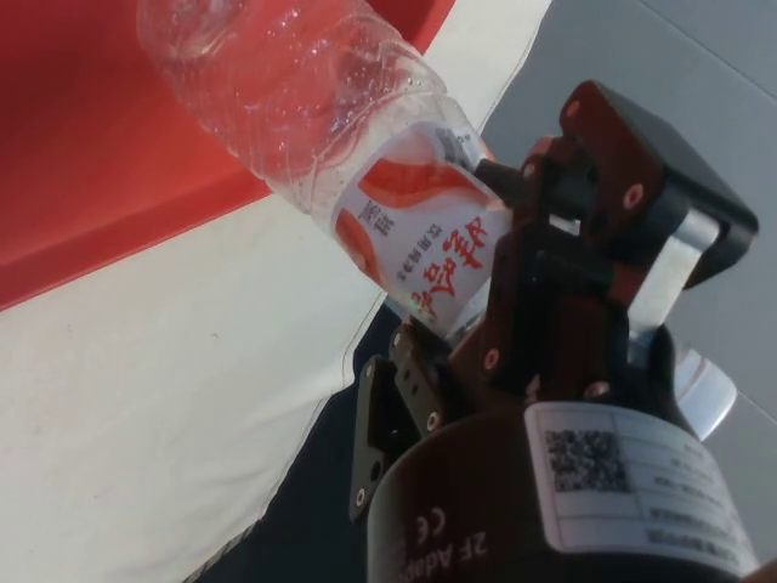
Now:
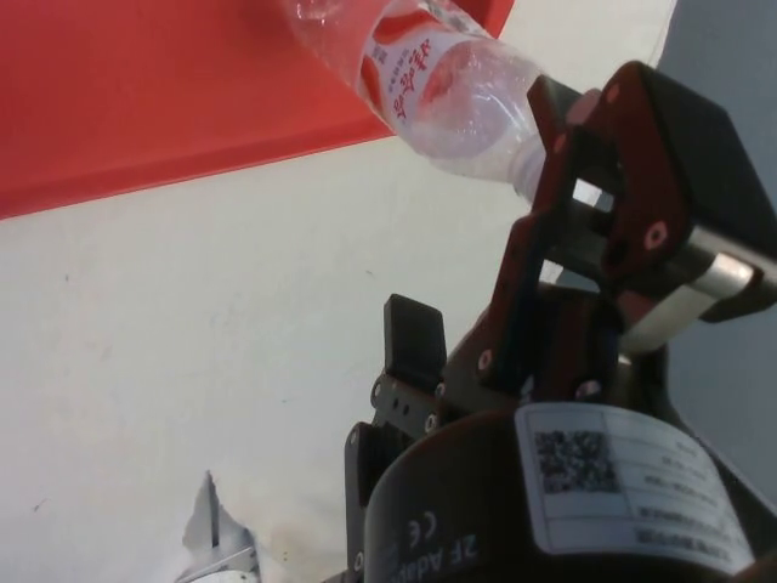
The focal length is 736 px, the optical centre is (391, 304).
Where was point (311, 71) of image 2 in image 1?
[178, 127]
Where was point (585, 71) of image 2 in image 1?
[460, 81]
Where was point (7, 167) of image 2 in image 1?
out of view
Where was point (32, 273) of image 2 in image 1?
out of view
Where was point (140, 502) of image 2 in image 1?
out of view
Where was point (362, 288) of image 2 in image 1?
[202, 354]
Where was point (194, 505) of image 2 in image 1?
out of view
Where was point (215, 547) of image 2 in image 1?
out of view
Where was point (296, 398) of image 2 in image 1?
[111, 489]
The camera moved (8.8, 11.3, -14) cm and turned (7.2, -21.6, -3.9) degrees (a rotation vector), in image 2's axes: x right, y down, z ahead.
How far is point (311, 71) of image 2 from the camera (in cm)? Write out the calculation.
Same point in image 1: (178, 127)
Lens distortion: small
With the camera's turn undone = (178, 127) rotated by (-7.2, 21.6, 3.9) degrees = (472, 223)
Disparity in x = 472 - 311 = 161 px
Pixels from centre = 472 - 391 = 81 px
Depth = (focal length * move right - pixels from centre * move ahead) / disparity = (736 * 8.8 - 81 * (-14)) / 161 = (6476.8 - (-1134)) / 161 = 7610.8 / 161 = 47.3 cm
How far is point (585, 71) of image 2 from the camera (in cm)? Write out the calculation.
Same point in image 1: (460, 81)
Lens distortion: small
With the camera's turn undone = (460, 81) rotated by (-7.2, 21.6, 3.9) degrees = (772, 175)
Disparity in x = 772 - 585 = 187 px
Pixels from centre = 772 - 391 = 381 px
Depth = (focal length * move right - pixels from centre * move ahead) / disparity = (736 * 8.8 - 381 * (-14)) / 187 = (6476.8 - (-5334)) / 187 = 11810.8 / 187 = 63.2 cm
